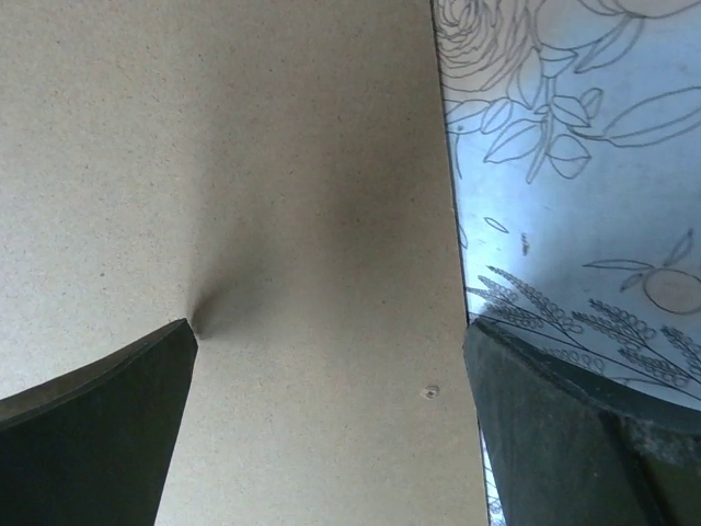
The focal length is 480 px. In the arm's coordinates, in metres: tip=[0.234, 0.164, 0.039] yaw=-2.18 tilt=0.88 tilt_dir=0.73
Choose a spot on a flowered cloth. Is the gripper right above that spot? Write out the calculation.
Flowered cloth: pixel (630, 164)
Where the gripper would land: (328, 326)
Error right in the picture ~ 0.053 m
Error up in the picture ~ 0.064 m
Picture right, in the arm's axes = (cos(yaw), sin(yaw)) = (cos(-2.18), sin(-2.18)) = (-0.572, -0.820)
Picture up, in the arm's axes = (-sin(yaw), cos(yaw)) = (0.820, -0.572)
Move = error right * picture right + error up * picture up = 0.053 * (-0.572, -0.820) + 0.064 * (0.820, -0.572) = (0.022, -0.080) m
Goal = tip + move = (0.234, 0.164) + (0.022, -0.080) = (0.256, 0.084) m
Distance to move = sqrt(0.022**2 + (-0.080)**2) = 0.083 m
Lined up (within 0.02 m)? 0.083 >= 0.02, so no
